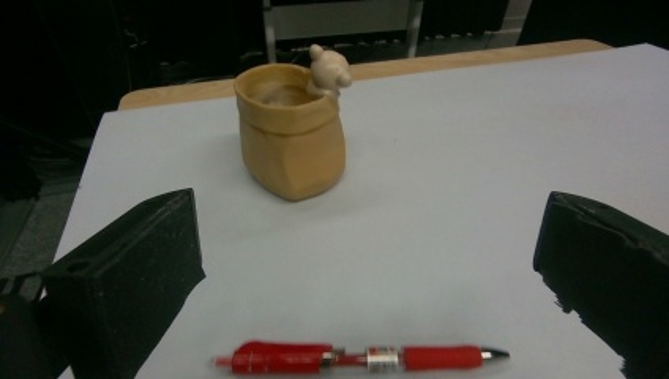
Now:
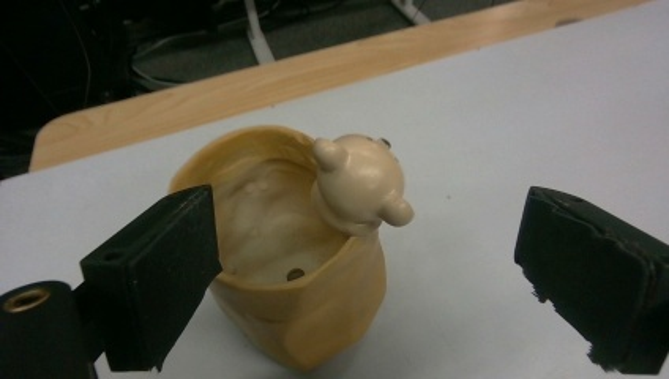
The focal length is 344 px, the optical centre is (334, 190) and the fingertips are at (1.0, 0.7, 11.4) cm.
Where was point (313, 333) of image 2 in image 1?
[301, 157]
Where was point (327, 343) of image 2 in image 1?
[309, 176]
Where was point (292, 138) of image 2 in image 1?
[300, 71]
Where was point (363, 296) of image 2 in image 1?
[330, 149]
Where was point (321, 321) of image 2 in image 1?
[306, 148]
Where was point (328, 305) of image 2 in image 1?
[310, 135]
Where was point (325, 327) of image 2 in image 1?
[307, 155]
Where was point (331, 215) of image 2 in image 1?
[314, 87]
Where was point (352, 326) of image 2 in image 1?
[324, 170]
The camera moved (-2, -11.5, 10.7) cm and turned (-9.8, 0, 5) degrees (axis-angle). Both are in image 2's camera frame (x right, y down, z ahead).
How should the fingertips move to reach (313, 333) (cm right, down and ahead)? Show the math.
Same point in image 1: (301, 157)
Lens distortion: small
Corrected for the turn = (301, 157) rotated by (9.8, 0, -5) degrees = (295, 99)
Shift in y = 99 - 333 = -234 px
Pixels from centre = 99 - 190 = -91 px
Depth = (focal length * move down - pixels from centre * move ahead) / shift = (344 * (-11.5) - (-91) * 10.7) / (-234) = (-3956 - (-973.7)) / (-234) = -2982.3 / (-234) = 12.7 cm
Right of the camera = (x - centre x) * depth / focal length = (313 - 334) * 12.7 / 344 = -0.8 cm
Down from the camera = (y - centre y) * depth / focal length = (333 - 190) * 12.7 / 344 = 5.3 cm
From the fingertips = (right, down, depth) - fingertips = (-0.8, 5.3, 12.7) - (1.0, 0.7, 11.4) = (-1.8, 4.6, 1.3) cm
Between the fingers? no
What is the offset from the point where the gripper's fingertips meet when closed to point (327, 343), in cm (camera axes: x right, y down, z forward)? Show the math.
Same point in image 1: (309, 176)
Lens distortion: small
Corrected for the turn = (309, 176) rotated by (9.8, 0, -5) degrees = (305, 118)
Shift in y = 118 - 343 = -225 px
Pixels from centre = 118 - 190 = -72 px
Depth = (focal length * move down - pixels from centre * move ahead) / shift = (344 * (-11.5) - (-72) * 10.7) / (-225) = (-3956 - (-770.4)) / (-225) = -3185.6 / (-225) = 14.2 cm
Right of the camera = (x - centre x) * depth / focal length = (327 - 334) * 14.2 / 344 = -0.3 cm
Down from the camera = (y - centre y) * depth / focal length = (343 - 190) * 14.2 / 344 = 6.3 cm
From the fingertips = (right, down, depth) - fingertips = (-0.3, 6.3, 14.2) - (1.0, 0.7, 11.4) = (-1.3, 5.6, 2.8) cm
Between the fingers? no
